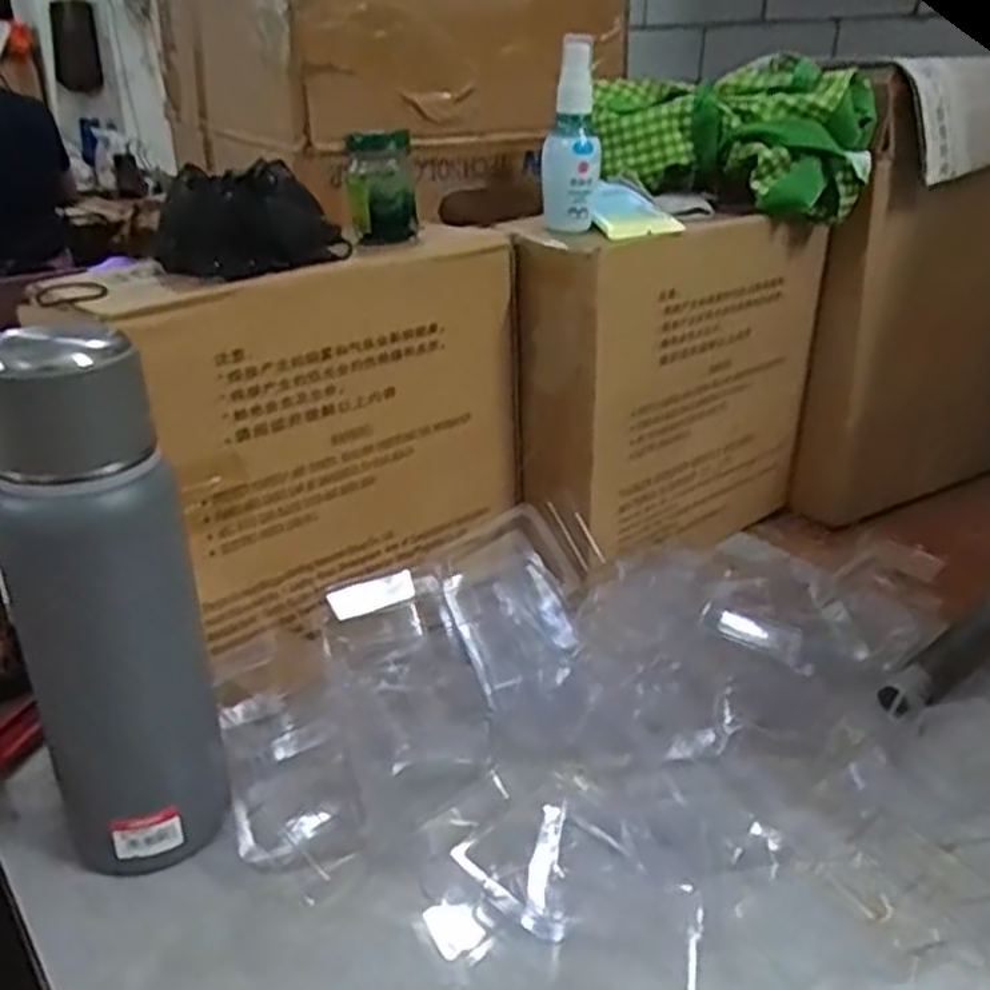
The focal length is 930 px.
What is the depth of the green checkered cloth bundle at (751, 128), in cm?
70.6
